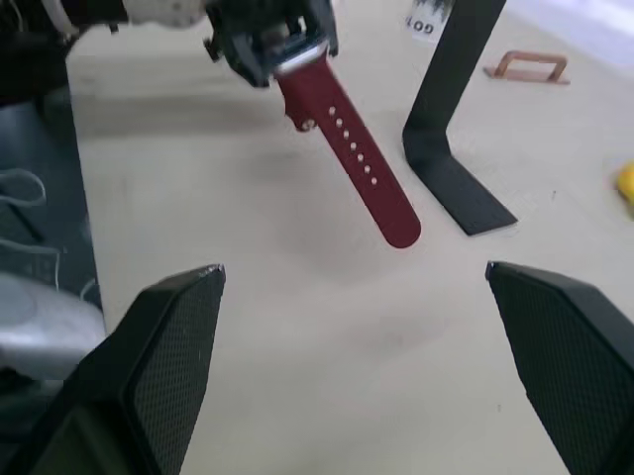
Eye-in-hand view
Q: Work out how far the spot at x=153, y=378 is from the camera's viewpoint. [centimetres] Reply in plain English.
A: The spot at x=153, y=378 is at a depth of 6.1cm.
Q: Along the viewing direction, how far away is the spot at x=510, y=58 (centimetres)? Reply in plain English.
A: The z-distance from the camera to the spot at x=510, y=58 is 52.4cm.
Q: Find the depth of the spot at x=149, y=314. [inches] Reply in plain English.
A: From the viewpoint of this photo, the spot at x=149, y=314 is 2.7in away.
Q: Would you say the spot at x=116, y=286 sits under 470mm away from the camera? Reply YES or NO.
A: YES
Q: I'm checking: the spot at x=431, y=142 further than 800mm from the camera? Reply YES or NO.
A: NO
